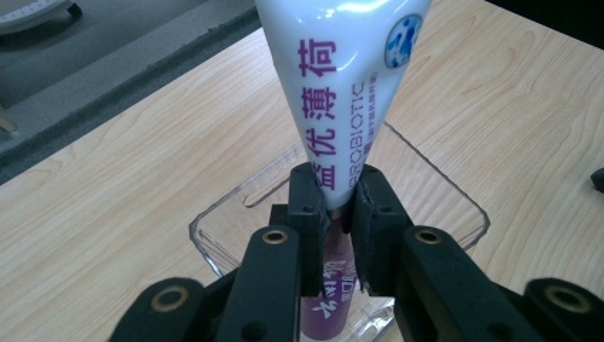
Query: Camera distance of the surface at column 299, row 97?
Result: 67 mm
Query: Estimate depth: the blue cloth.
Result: not found
Query: Where in the image can you see a white-and-purple toothpaste tube?
Result: column 342, row 107
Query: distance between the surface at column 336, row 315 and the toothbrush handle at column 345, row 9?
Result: not in the image
Query: Camera distance of the surface at column 365, row 140?
Result: 76 mm
